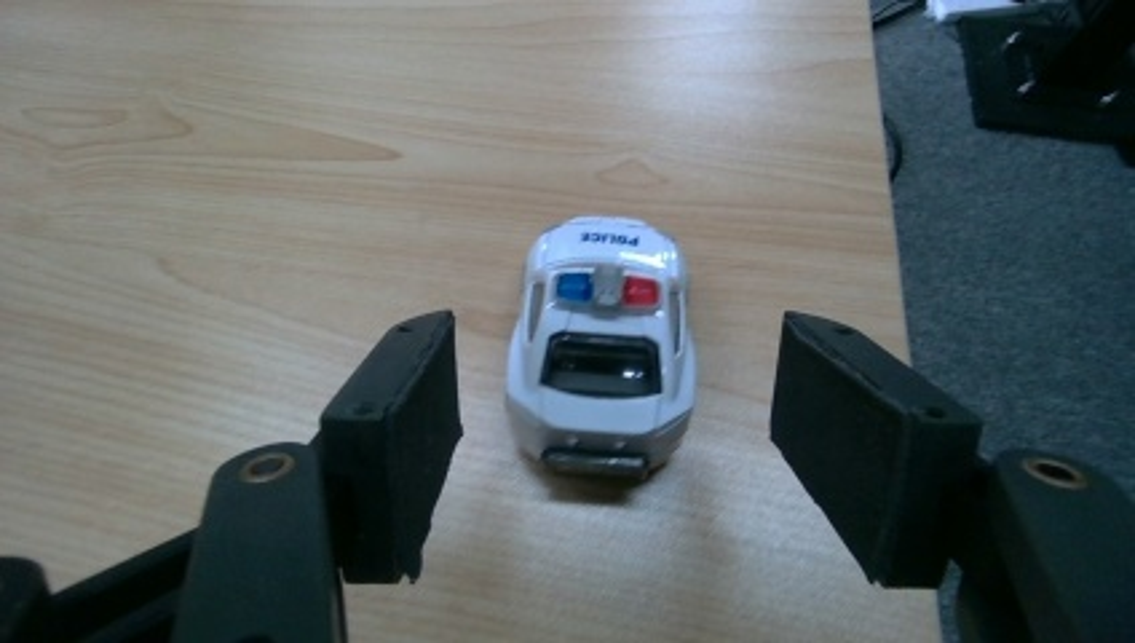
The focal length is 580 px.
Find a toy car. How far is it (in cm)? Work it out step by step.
Pixel: (603, 352)
Edge pixels: (512, 346), (694, 346)
Apparent size = 694 − 512 = 182 px
Physical size ≈ 3.9 cm
Depth = focal length × physical size / apparent size = 580 × 3.9 / 182 = 12.4 cm
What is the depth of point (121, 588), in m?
0.06
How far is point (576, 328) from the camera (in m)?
0.12
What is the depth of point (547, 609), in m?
0.12
